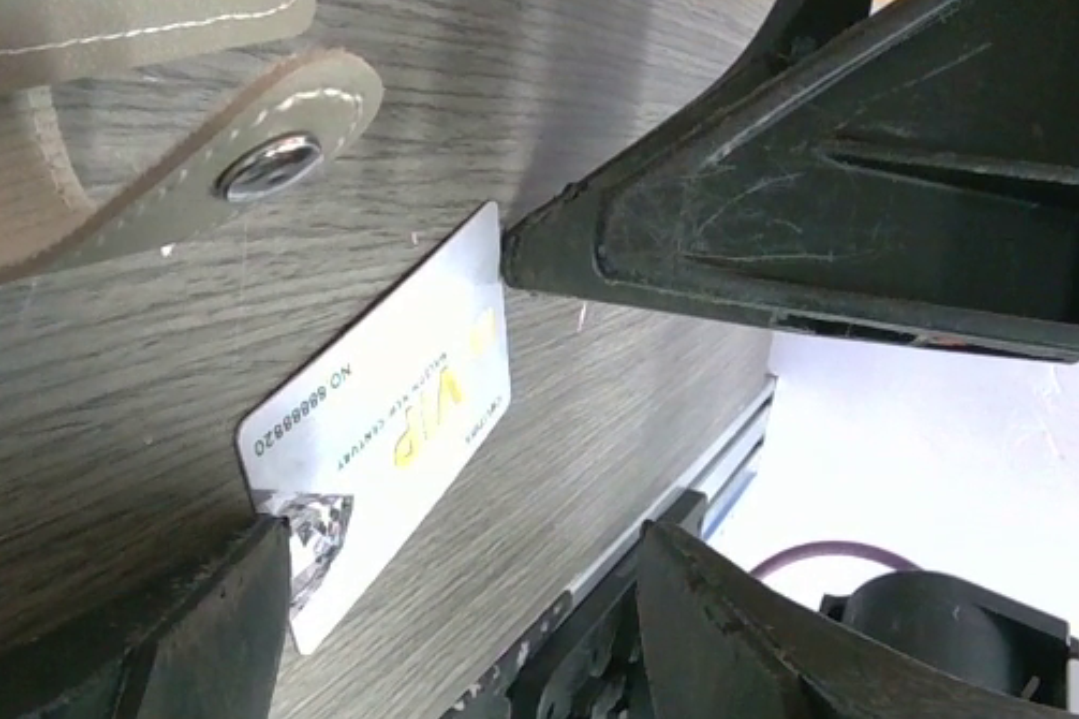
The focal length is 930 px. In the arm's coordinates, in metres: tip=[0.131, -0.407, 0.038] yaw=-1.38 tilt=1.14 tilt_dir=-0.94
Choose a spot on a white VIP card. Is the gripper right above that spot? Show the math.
White VIP card: at (359, 443)
Where the gripper would land: (313, 499)
Error right in the picture ≈ 0.014 m
Error up in the picture ≈ 0.004 m
Picture right, in the arm's axes = (cos(yaw), sin(yaw)) = (cos(-1.38), sin(-1.38)) = (0.190, -0.982)
Picture up, in the arm's axes = (-sin(yaw), cos(yaw)) = (0.982, 0.190)
Move = error right × picture right + error up × picture up = 0.014 × (0.190, -0.982) + 0.004 × (0.982, 0.190) = (0.007, -0.013) m
Target = tip + move = (0.131, -0.407) + (0.007, -0.013) = (0.138, -0.420) m
Length of the move = √(0.007² + (-0.013)²) = 0.015 m
Lined up (within 0.02 m)? 0.015 < 0.02, so yes
